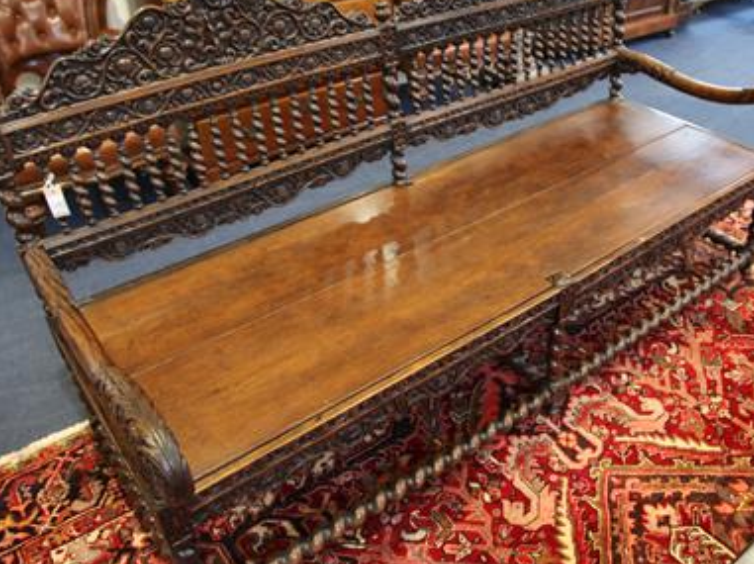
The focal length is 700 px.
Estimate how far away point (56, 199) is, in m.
1.655
